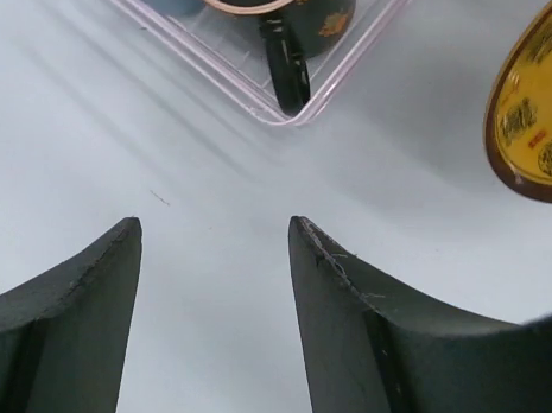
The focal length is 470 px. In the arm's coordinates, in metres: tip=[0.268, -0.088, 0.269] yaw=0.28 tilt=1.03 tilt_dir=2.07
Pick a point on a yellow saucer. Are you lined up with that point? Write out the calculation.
Yellow saucer: at (540, 110)
Spot straight below the gripper: (324, 223)
Offset right in the image ≈ 0.127 m
Offset up in the image ≈ 0.056 m
Image right, in the arm's axes = (cos(yaw), sin(yaw)) = (cos(0.28), sin(0.28)) = (0.961, 0.276)
Image up, in the arm's axes = (-sin(yaw), cos(yaw)) = (-0.276, 0.961)
Move = offset right × image right + offset up × image up = 0.127 × (0.961, 0.276) + 0.056 × (-0.276, 0.961) = (0.107, 0.089) m
Goal = tip + move = (0.268, -0.088) + (0.107, 0.089) = (0.375, 0.001) m
Length of the move = √(0.107² + 0.089²) = 0.139 m
Lined up (within 0.02 m)? 0.139 ≥ 0.02, so no
